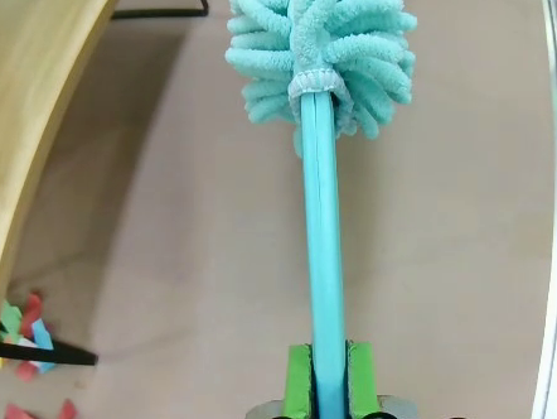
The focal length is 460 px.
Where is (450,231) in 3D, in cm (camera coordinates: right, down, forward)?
(15.2, 1.8, 38.6)

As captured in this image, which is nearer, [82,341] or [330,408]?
[330,408]

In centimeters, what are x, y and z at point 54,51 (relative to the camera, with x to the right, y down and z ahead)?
(-17.2, -12.3, 30.9)

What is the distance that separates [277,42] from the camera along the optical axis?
14.0 cm

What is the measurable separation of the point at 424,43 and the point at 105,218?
0.379 m

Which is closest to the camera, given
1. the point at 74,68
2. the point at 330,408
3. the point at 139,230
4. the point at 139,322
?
the point at 330,408

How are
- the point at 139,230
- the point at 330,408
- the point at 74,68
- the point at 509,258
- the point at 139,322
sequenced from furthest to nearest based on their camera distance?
the point at 139,230
the point at 139,322
the point at 509,258
the point at 74,68
the point at 330,408

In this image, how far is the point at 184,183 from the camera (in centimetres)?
43.7

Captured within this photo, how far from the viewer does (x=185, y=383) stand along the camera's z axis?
14.70 inches

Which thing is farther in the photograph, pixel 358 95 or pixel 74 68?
pixel 74 68

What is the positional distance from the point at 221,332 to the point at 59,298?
0.570 ft

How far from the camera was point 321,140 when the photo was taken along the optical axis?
0.430 ft

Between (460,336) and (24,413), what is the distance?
0.425 meters

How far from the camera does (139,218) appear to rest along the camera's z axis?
1.417 feet

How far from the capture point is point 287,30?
0.441ft

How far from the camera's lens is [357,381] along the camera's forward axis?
0.393 ft

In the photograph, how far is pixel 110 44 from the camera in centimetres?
52.0

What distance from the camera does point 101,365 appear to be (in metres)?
0.389

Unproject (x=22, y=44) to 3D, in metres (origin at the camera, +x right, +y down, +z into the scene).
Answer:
(-0.211, -0.138, 0.320)

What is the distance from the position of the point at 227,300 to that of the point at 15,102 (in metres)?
0.241

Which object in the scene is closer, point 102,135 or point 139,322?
point 139,322

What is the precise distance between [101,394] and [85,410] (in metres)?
0.025

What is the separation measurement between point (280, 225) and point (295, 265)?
0.039 metres
